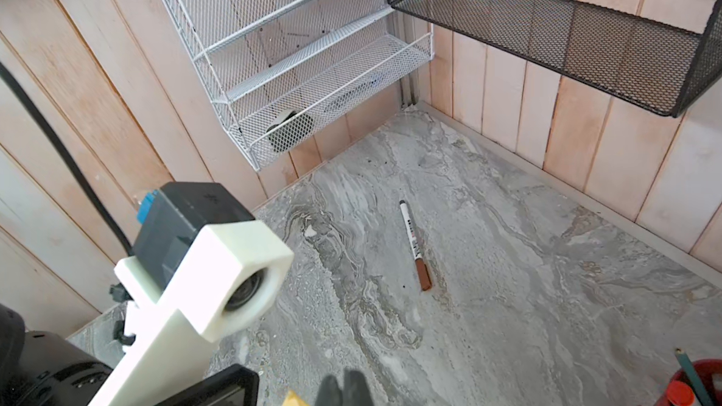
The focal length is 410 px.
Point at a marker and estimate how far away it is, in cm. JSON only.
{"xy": [420, 265], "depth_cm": 54.9}
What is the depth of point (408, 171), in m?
0.679
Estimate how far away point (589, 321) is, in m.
0.459
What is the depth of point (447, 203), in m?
0.615
